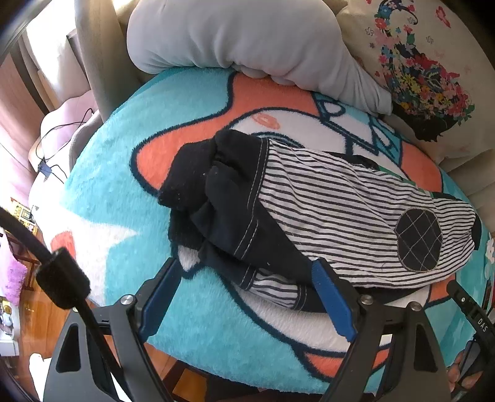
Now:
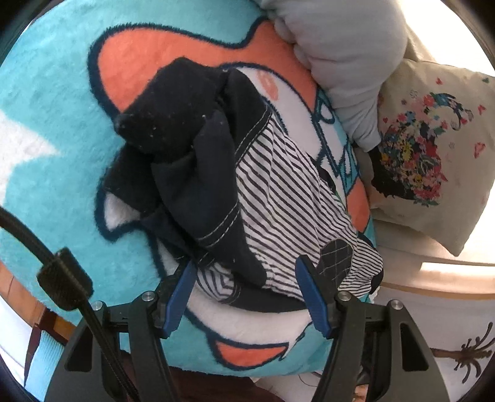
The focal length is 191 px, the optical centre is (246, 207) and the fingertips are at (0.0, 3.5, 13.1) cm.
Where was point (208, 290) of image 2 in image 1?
[273, 299]
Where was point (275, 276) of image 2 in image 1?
[337, 271]
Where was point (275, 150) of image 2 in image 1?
[289, 165]
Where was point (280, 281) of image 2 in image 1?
[346, 274]
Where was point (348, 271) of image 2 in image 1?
[441, 238]
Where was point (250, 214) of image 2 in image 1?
[290, 225]
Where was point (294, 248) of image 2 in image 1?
[358, 239]
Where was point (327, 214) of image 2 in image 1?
[380, 192]
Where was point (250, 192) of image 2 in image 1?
[282, 207]
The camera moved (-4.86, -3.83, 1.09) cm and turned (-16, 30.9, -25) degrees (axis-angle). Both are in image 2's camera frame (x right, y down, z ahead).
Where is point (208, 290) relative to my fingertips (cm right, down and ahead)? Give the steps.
Match in image 1: (273, 299)
Lens distortion: small
Corrected for the turn = (273, 299) rotated by (16, -30.9, 25) degrees = (138, 227)
Shift in x = 138 - 208 = -70 px
Pixels from centre = 138 - 246 = -108 px
Depth = (focal length * move right - pixels from centre * move ahead) / shift = (191 * (-4.86) - (-108) * 1.09) / (-70) = (-928.26 - (-117.72)) / (-70) = -810.54 / (-70) = 11.6 cm
Right of the camera: about -2.6 cm
Down from the camera: about 5.5 cm
From the fingertips = (right, down, depth) - fingertips = (-2.6, 5.5, 11.6) - (0.0, 3.5, 13.1) = (-2.6, 2.0, -1.5) cm
Is that point where the fingertips would close? maybe
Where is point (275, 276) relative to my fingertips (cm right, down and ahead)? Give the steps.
Match in image 1: (337, 271)
Lens distortion: too large to triangulate
Estimated depth: about 15.2 cm
Right of the camera: about 2.4 cm
Down from the camera: about 5.9 cm
From the fingertips = (right, down, depth) - fingertips = (2.4, 5.9, 15.2) - (0.0, 3.5, 13.1) = (2.4, 2.4, 2.1) cm
Is that point where the fingertips would close? no
